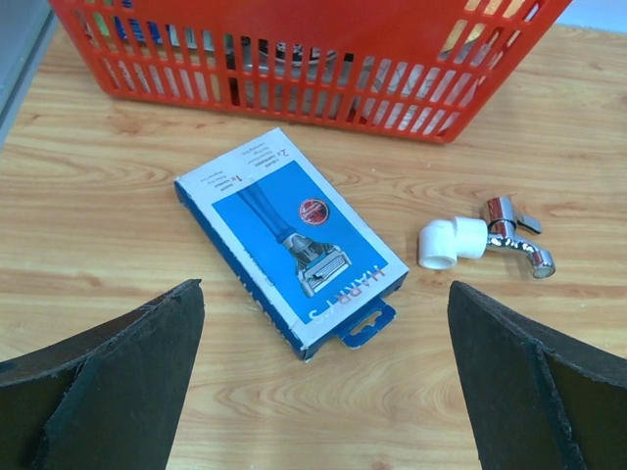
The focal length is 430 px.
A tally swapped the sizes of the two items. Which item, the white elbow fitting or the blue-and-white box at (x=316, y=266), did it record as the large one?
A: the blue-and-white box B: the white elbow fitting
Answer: B
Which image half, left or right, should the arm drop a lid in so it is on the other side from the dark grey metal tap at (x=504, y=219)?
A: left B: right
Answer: A
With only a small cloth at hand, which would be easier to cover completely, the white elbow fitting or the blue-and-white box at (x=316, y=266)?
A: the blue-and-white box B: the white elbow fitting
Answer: B
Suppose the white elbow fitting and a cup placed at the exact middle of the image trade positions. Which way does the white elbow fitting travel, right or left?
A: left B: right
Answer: A
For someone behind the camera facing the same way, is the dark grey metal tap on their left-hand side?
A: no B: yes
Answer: A
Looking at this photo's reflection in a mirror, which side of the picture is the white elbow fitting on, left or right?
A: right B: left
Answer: B
